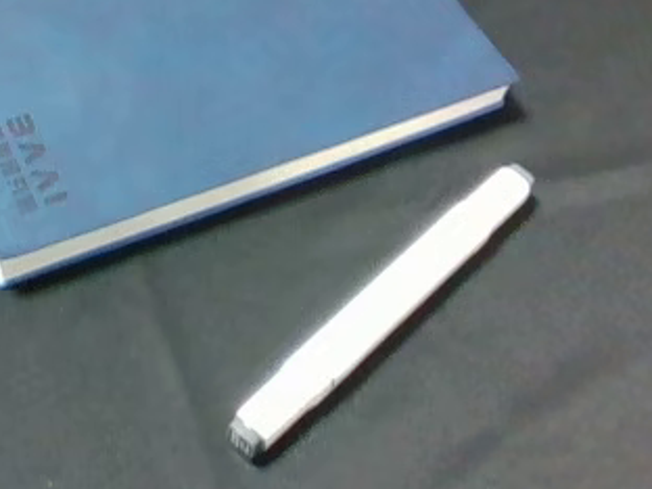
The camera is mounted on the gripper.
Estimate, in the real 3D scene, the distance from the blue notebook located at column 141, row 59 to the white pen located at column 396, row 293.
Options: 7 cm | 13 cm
13 cm
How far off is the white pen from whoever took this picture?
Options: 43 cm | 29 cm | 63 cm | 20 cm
43 cm
